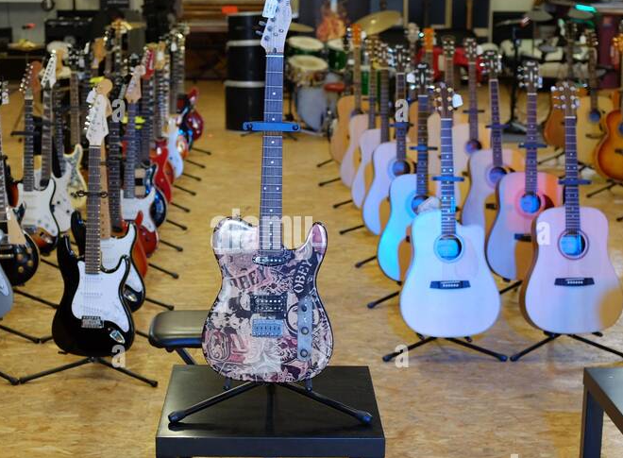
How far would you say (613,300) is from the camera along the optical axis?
5045mm

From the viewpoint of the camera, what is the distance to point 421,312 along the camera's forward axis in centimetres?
499

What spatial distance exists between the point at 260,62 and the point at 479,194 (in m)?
5.22

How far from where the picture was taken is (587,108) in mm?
8845

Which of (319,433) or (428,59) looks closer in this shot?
(319,433)

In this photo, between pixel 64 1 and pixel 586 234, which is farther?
pixel 64 1

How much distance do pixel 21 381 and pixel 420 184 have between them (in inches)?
80.1

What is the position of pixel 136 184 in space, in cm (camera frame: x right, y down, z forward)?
(-92, -23, 651)

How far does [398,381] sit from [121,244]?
4.00 ft

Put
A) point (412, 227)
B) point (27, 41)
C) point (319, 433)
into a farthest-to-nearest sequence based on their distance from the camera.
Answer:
point (27, 41), point (412, 227), point (319, 433)

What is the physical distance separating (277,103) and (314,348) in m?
0.64

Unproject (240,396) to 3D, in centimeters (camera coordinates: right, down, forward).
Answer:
(-19, 44, 327)

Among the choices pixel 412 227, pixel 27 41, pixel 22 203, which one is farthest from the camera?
pixel 27 41

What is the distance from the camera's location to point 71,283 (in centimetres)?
471

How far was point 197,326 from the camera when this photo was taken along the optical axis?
3.87 m

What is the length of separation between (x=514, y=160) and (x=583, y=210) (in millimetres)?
1271

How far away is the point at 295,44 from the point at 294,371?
28.8 ft

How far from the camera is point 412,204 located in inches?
227

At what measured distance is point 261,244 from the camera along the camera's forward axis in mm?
3174

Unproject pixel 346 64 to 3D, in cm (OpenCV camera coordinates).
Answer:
(32, -149, 1139)

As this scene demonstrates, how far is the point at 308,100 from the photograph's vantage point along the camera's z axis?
11.5 m

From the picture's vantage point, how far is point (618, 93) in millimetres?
8060

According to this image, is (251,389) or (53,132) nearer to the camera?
(251,389)
